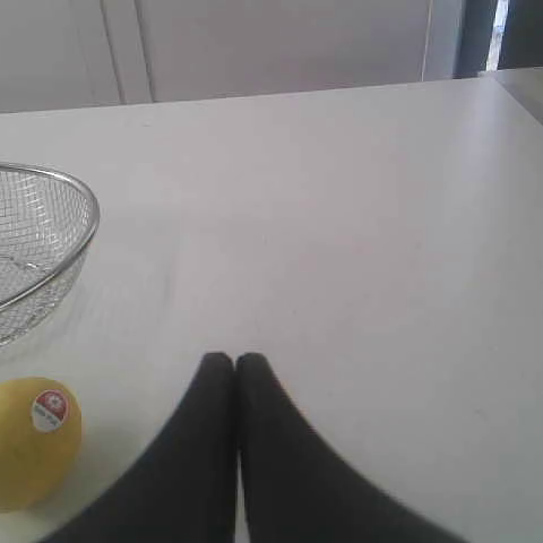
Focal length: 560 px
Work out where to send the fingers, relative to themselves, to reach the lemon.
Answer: left 0.093 meters, down 0.093 meters and forward 0.102 meters
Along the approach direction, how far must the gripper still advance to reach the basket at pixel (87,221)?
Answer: 0.253 meters
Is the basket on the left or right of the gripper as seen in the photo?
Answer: left
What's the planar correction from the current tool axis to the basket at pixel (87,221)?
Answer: left 0.090 meters and down 0.039 meters
